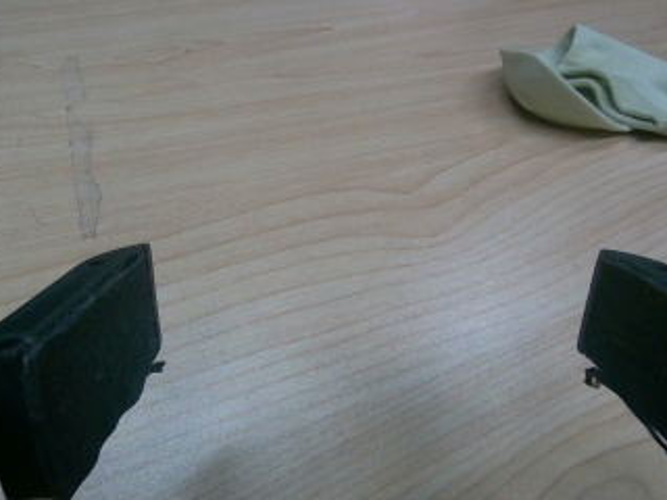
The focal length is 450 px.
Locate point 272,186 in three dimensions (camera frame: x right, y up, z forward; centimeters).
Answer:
(-2.5, 2.6, 18.2)

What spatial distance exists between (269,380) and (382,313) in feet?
0.133

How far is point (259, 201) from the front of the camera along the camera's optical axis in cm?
17.6

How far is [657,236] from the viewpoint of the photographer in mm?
173

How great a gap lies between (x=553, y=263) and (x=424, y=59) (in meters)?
0.162

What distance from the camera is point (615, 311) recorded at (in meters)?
0.082

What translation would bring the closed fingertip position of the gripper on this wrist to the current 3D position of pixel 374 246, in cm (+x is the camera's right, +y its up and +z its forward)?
(0.6, 0.9, 4.8)

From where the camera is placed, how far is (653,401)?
0.245 feet

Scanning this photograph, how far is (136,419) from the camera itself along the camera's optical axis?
0.116 meters

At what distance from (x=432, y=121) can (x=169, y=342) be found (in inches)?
6.27

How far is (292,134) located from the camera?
20.9 cm

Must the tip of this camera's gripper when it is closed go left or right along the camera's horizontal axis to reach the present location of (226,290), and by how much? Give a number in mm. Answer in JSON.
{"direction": "left", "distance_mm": 43}

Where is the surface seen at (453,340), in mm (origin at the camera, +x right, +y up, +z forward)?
(36, -27, 137)

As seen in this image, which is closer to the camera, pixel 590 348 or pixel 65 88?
pixel 590 348

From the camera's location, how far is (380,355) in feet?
0.435

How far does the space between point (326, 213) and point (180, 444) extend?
0.094m

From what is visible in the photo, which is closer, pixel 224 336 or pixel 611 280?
pixel 611 280

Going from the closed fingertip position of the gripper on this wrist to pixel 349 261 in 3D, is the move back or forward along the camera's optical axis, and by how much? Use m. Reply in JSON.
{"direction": "forward", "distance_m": 0.043}

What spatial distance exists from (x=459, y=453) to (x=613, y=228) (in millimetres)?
115

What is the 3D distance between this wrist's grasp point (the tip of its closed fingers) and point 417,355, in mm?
35

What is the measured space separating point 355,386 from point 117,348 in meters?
0.069

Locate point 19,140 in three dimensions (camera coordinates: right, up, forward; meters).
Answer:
(-0.139, 0.048, 0.196)

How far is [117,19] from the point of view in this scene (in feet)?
0.951

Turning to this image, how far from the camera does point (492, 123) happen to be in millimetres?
223

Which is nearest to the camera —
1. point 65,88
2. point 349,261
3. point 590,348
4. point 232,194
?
point 590,348

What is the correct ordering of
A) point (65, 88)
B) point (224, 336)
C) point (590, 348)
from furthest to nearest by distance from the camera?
point (65, 88) > point (224, 336) > point (590, 348)
